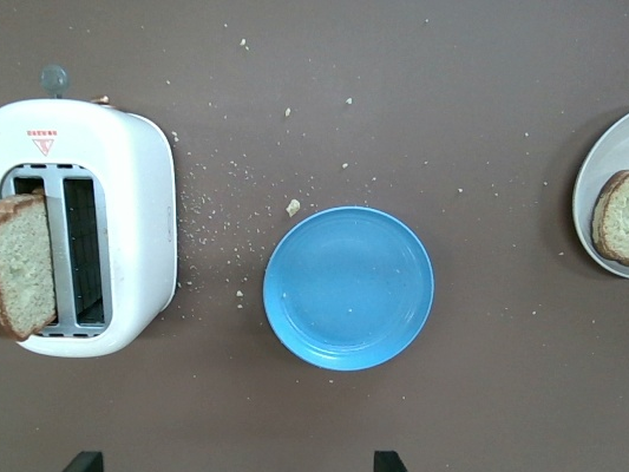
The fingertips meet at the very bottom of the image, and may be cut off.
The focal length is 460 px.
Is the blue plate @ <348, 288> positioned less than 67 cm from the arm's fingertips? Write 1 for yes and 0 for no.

1

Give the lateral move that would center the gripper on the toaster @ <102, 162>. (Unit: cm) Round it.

left by 12 cm

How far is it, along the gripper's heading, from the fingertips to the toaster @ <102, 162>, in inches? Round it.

8 in

